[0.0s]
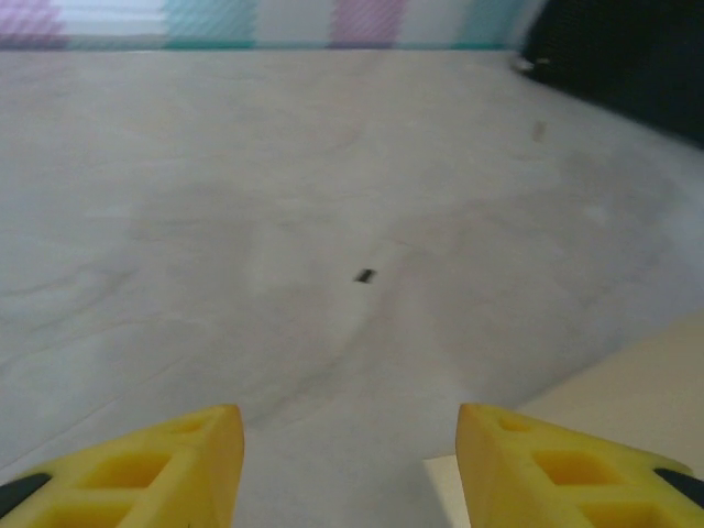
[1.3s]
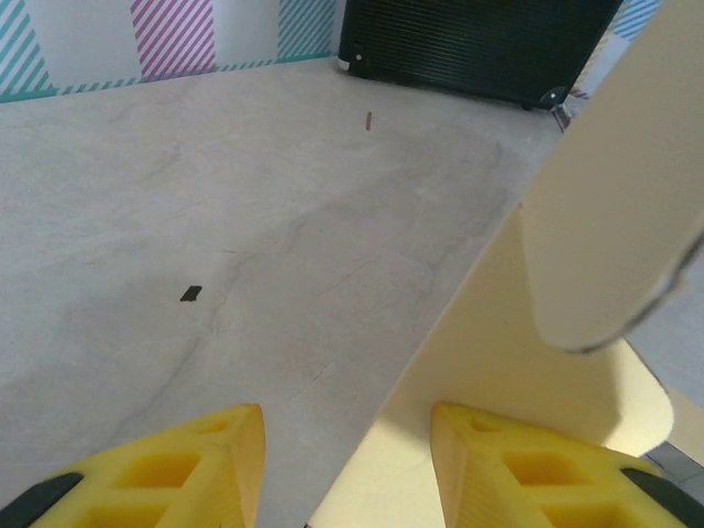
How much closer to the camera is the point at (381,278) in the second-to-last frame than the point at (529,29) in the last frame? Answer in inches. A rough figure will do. 7 inches
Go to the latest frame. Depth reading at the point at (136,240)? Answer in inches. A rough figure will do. 12 inches
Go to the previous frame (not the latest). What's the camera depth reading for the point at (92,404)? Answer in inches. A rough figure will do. 9 inches
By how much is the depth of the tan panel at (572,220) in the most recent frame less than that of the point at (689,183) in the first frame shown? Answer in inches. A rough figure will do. 16 inches
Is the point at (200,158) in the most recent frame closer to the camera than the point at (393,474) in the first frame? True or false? false
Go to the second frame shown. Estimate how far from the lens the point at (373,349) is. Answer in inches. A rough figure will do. 11 inches
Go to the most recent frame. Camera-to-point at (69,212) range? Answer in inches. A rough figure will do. 12 inches
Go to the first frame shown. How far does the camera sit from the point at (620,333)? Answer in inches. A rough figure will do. 13 inches
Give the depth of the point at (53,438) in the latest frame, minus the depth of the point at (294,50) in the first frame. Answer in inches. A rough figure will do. -10 inches
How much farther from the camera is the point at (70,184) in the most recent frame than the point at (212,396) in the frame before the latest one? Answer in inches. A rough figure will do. 4 inches
